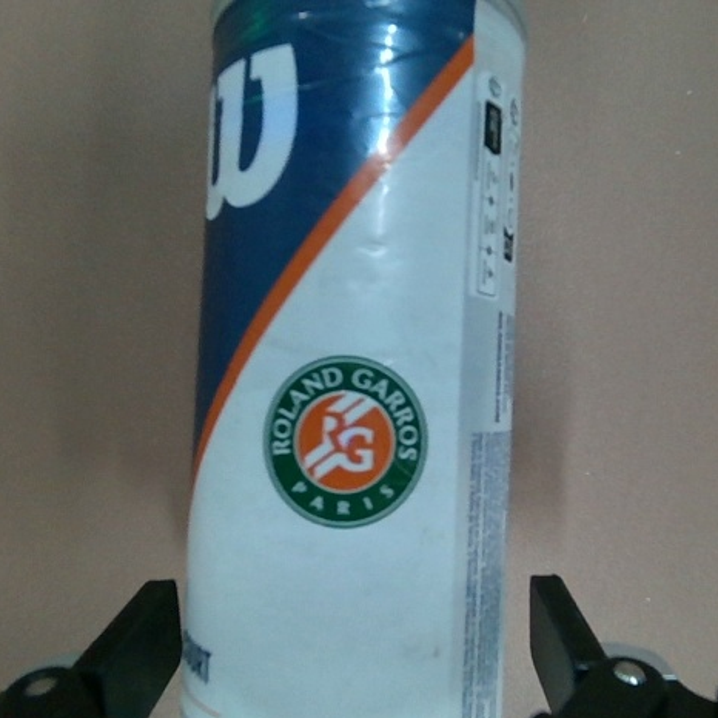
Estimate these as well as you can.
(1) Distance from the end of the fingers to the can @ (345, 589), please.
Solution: 2.3 in
